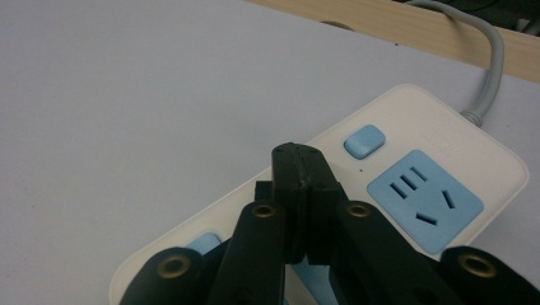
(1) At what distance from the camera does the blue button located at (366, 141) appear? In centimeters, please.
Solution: Depth: 12.2 cm.
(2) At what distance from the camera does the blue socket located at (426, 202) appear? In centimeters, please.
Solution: Its depth is about 10.9 cm.
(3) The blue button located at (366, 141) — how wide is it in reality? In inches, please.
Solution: About 0.5 in, judging by the image.
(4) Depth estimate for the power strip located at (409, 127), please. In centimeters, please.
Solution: The depth is 12.8 cm.
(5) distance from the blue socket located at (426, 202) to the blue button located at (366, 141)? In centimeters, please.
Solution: ~3.4 cm
